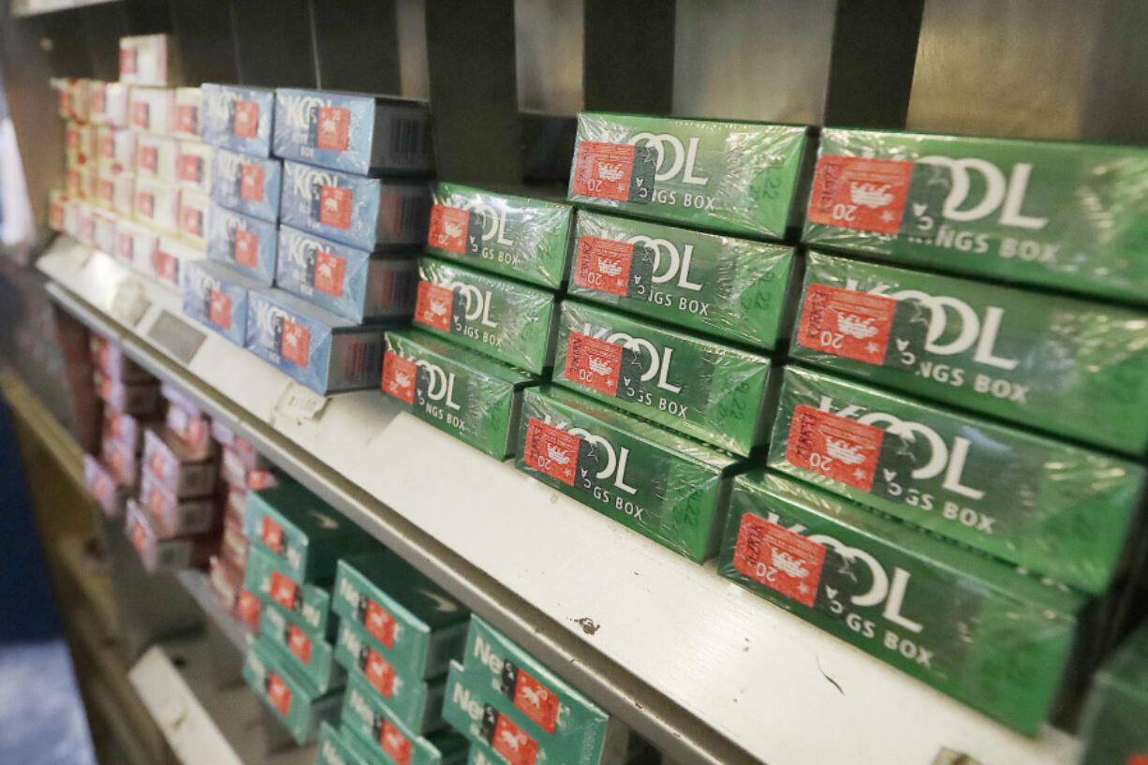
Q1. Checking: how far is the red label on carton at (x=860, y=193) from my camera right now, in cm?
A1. 14.6cm.

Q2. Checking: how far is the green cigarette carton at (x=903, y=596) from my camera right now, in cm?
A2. 14.4cm.

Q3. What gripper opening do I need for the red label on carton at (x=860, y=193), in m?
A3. 0.014m.

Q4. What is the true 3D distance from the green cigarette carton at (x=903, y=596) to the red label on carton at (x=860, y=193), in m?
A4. 0.058m.

